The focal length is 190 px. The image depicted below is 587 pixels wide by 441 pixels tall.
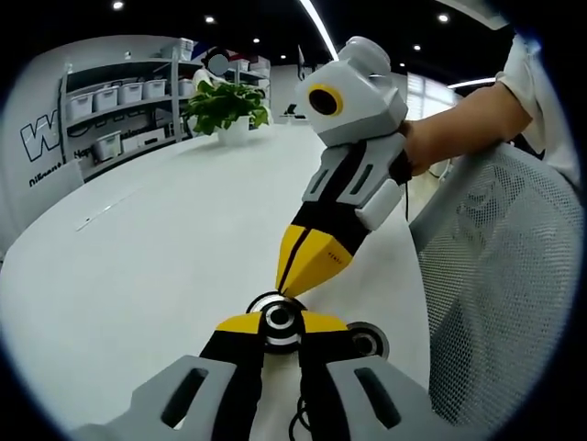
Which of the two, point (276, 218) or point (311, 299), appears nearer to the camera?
point (311, 299)

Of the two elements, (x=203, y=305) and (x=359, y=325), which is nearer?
(x=359, y=325)

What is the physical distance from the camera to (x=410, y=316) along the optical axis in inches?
5.32

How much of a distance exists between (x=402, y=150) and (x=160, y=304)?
9.23 inches

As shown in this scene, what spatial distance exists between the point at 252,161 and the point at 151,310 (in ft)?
1.542

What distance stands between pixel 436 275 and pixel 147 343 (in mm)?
304

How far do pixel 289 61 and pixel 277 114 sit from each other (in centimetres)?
179.1

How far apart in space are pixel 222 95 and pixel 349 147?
2.403 feet

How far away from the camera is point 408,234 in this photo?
0.240 m

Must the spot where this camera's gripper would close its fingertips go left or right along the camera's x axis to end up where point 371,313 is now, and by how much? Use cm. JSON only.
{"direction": "right", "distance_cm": 6.5}

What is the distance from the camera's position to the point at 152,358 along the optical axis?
0.308 feet

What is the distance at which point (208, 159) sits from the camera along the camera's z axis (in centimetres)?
57.3

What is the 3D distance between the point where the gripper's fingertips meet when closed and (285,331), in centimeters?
1.3

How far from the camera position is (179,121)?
77.65 inches

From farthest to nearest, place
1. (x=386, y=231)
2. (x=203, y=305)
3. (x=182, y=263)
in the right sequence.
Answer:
(x=386, y=231)
(x=182, y=263)
(x=203, y=305)

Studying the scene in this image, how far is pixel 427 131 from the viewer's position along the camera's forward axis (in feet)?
0.448

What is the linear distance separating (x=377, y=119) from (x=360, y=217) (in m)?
0.068

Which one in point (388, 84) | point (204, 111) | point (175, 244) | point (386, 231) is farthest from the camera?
point (204, 111)

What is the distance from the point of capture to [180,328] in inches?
4.86

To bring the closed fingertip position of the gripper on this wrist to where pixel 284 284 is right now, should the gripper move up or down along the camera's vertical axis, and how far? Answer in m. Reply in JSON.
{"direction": "up", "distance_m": 0.020}

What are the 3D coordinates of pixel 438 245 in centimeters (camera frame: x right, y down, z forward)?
(19.2, 2.9, 19.8)

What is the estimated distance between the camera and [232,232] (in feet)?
0.776

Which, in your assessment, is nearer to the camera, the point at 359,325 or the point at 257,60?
the point at 359,325

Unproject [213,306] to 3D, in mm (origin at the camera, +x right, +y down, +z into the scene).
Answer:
(-67, 71, 146)

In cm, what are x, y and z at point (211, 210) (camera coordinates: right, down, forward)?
(-12.3, -2.0, 28.4)

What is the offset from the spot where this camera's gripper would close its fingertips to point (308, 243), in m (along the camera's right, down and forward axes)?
(0.007, -0.047, 0.002)

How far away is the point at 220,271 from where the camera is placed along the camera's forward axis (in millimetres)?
182
